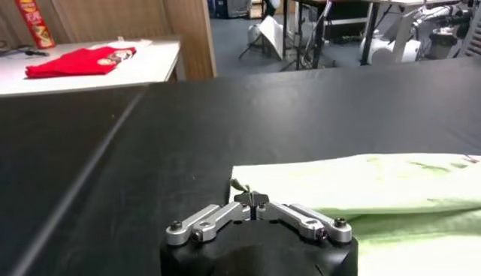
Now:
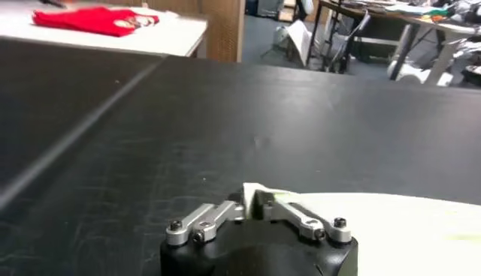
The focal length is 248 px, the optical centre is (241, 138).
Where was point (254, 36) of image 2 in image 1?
[229, 39]
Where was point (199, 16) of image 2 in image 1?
[171, 38]
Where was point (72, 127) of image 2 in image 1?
[88, 160]
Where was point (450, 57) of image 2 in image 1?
[411, 26]
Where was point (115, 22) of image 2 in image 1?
[98, 61]
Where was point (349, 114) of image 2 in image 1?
[304, 105]
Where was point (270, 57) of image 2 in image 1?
[248, 56]
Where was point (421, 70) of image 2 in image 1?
[388, 42]
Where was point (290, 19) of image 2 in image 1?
[260, 15]
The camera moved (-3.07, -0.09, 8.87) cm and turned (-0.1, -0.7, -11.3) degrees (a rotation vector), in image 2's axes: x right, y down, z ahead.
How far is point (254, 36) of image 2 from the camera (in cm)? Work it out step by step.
Match in image 1: (229, 39)
Lens distortion: small
Without the rotation = (229, 39) rotated by (0.1, 0.7, 11.3) degrees = (252, 38)
Parallax in x = 252 - 254 = -2 px, too small to triangulate
Estimated depth: about 407.9 cm
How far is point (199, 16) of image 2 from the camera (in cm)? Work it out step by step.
Match in image 1: (171, 38)
Lens distortion: small
Without the rotation = (171, 38) rotated by (0.1, 0.7, 11.3) degrees = (195, 26)
Parallax in y = 26 - 16 = 10 px
Pixels from centre = 26 - 138 = -112 px
Depth = (focal length * move down - pixels from centre * move ahead) / parallax = (248 * (-0.09) - (-112) * 8.87) / 10 = (-22.32 - (-993.44)) / 10 = 971.12 / 10 = 97.1 cm
